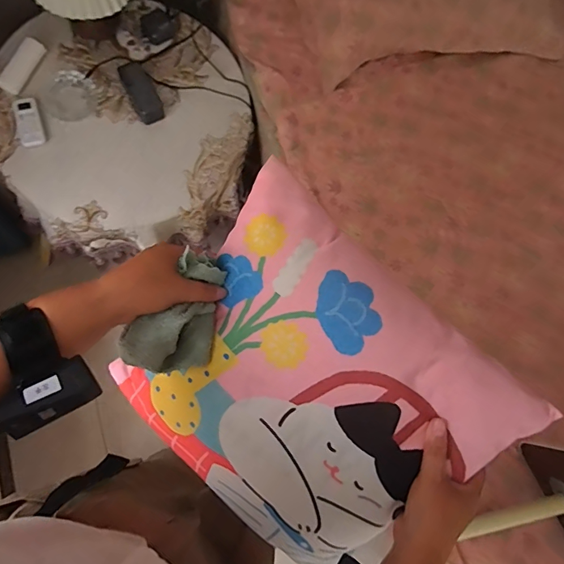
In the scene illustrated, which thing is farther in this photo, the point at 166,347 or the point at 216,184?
the point at 216,184

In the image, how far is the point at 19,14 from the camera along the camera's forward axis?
3.521 ft

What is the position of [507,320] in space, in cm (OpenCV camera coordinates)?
(49.1, 8.4, 94.2)

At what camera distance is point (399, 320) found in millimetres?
412

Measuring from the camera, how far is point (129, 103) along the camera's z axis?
1.006 metres

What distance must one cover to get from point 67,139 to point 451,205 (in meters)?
0.901

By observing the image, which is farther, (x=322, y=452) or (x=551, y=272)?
(x=551, y=272)

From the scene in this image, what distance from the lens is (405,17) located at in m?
1.009

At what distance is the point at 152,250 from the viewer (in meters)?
0.408

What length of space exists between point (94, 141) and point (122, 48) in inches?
10.47

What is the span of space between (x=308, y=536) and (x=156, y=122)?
910mm

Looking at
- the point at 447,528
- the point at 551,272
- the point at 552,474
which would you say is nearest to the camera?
the point at 447,528

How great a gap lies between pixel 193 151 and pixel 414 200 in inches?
20.99

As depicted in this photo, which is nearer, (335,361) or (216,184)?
(335,361)

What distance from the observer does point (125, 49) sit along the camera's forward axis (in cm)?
103.3

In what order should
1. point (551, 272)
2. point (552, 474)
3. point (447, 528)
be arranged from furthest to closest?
point (551, 272), point (552, 474), point (447, 528)

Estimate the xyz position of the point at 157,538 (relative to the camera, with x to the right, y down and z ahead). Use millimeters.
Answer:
(-128, 262, 440)

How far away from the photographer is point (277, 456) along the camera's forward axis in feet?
1.408

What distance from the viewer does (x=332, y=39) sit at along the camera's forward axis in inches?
40.47

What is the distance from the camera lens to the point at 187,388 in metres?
0.451

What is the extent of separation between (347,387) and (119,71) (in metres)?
0.948

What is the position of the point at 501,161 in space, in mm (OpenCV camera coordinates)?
(554, -305, 1083)

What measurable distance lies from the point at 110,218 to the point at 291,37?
64.6cm
